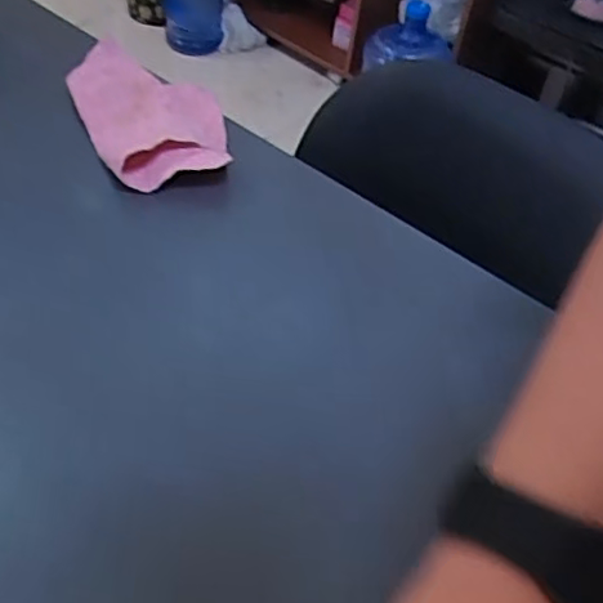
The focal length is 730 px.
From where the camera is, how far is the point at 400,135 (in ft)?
2.622

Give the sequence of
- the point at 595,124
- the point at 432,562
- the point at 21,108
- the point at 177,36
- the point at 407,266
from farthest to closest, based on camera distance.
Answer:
the point at 177,36 > the point at 595,124 > the point at 21,108 > the point at 407,266 > the point at 432,562

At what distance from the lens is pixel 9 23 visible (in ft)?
2.417

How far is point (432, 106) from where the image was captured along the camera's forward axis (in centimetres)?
78.4

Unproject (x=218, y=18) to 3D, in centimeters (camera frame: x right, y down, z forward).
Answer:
(-30.8, -104.8, 273.9)

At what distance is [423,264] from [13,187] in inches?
12.74

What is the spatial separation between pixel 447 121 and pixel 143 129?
0.336 metres

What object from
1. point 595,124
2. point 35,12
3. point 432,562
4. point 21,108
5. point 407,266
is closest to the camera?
point 432,562

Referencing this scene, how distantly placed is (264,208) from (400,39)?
166.4 cm

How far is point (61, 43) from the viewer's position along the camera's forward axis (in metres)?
0.694

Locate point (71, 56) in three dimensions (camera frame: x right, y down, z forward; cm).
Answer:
(-20.8, -22.2, 66.5)

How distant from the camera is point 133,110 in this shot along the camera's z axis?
2.068 feet

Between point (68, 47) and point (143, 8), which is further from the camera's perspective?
point (143, 8)

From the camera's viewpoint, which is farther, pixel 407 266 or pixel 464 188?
pixel 464 188

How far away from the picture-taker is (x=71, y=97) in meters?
0.637

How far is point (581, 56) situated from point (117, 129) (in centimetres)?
154.1

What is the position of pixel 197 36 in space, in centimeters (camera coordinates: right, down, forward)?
(-38.4, -98.0, 273.2)

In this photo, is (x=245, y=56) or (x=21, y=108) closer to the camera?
(x=21, y=108)

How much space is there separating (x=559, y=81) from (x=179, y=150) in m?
2.024

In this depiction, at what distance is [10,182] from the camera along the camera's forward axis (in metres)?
0.575

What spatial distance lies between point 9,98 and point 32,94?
21 millimetres

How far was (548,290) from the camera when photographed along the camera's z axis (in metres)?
0.809

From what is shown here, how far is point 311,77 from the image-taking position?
2.553 meters
